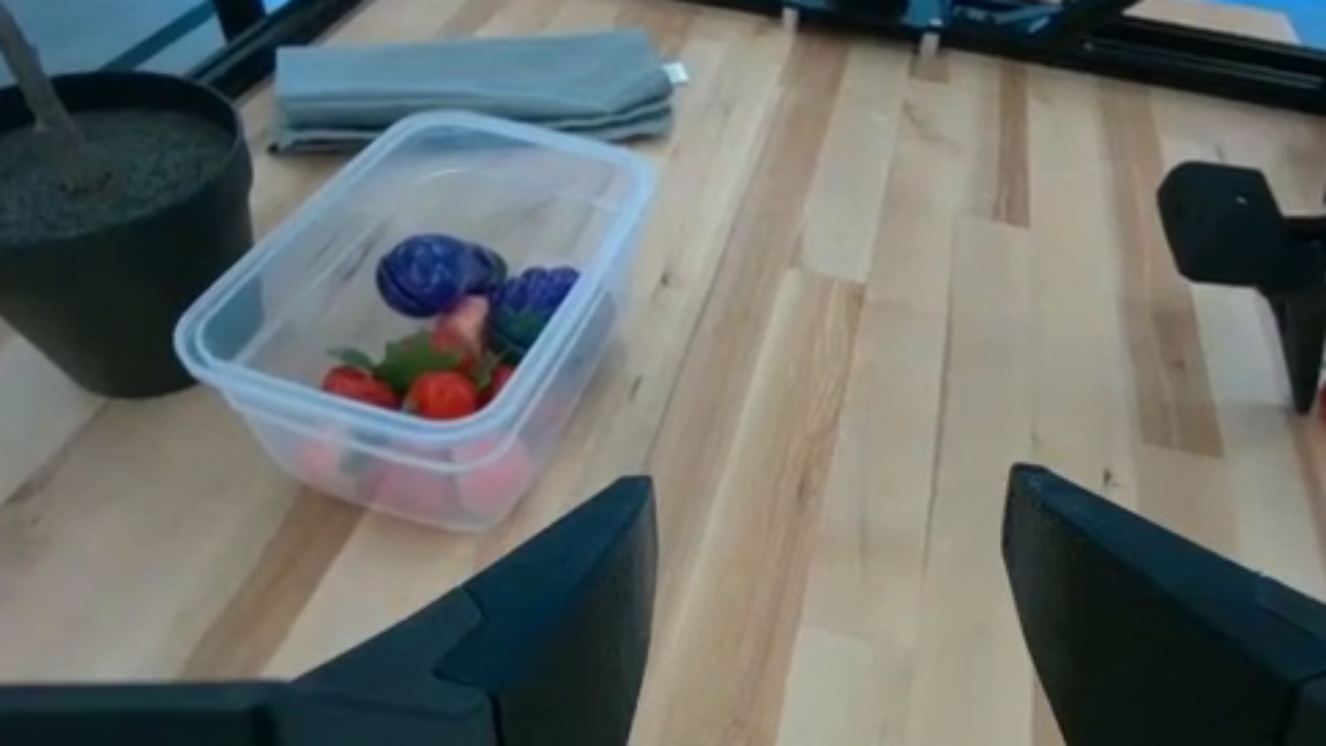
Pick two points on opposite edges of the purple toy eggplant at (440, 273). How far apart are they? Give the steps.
True size ≈ 3.3 cm
Opposite edges: (424, 236), (454, 304)
Size in pixels = sqrt((454 - 424)^2 + (304 - 236)^2) = 74 px
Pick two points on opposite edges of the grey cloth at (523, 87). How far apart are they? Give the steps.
True size ≈ 23.0 cm
Opposite edges: (278, 95), (672, 83)
Size in pixels = sqrt((672 - 278)^2 + (95 - 83)^2) = 394 px
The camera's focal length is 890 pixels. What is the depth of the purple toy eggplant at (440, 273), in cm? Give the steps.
Distance = focal length * true size / size in pixels = 890 * 3.3 / 74 = 39.7 cm
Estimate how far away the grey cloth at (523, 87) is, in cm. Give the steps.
Distance = focal length * true size / size in pixels = 890 * 23.0 / 394 = 52.0 cm
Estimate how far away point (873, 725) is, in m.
0.307
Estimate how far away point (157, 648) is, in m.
0.303
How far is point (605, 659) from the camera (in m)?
0.082
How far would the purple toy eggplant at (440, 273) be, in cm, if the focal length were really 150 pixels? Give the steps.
Distance = focal length * true size / size in pixels = 150 * 3.3 / 74 = 6.7 cm
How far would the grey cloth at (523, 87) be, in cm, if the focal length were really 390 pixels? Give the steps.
Distance = focal length * true size / size in pixels = 390 * 23.0 / 394 = 22.8 cm
